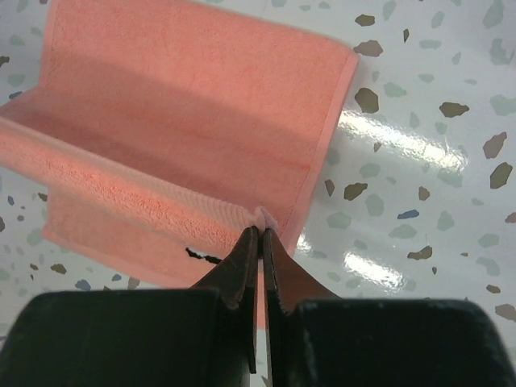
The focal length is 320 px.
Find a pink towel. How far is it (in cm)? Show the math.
Location: (176, 118)
Edge pixels: (29, 91), (313, 184)
Size in pixels = sqrt((313 - 29)**2 + (184 - 91)**2) = 299 px
Physical size ~ 26.2 cm
Distance = focal length * physical size / size in pixels = 320 * 26.2 / 299 = 28.0 cm
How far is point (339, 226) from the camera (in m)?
0.26
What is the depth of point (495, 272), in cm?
24.5
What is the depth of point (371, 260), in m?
0.26
